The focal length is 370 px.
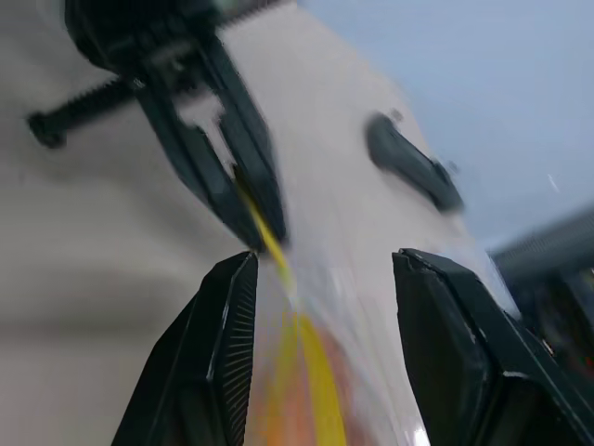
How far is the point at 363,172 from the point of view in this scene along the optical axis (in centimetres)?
43.4

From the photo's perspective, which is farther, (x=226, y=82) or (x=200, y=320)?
(x=226, y=82)

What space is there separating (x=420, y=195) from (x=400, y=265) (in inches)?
18.80

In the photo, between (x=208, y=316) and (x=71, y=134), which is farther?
(x=71, y=134)

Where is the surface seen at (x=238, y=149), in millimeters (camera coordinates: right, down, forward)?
(-19, -27, 133)

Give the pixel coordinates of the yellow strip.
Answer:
(272, 244)

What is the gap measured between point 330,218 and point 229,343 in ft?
0.873

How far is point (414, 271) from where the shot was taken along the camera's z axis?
0.081m

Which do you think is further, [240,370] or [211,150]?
[211,150]

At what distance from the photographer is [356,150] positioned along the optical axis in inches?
17.82

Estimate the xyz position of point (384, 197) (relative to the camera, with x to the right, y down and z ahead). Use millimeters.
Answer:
(112, -31, 444)

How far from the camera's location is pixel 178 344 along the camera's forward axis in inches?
2.50

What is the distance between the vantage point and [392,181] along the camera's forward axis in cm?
48.4

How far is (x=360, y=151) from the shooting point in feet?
1.498

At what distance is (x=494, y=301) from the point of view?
66mm

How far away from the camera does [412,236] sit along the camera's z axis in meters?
0.445

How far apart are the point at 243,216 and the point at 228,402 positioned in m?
0.074

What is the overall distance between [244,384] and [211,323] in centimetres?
1.9
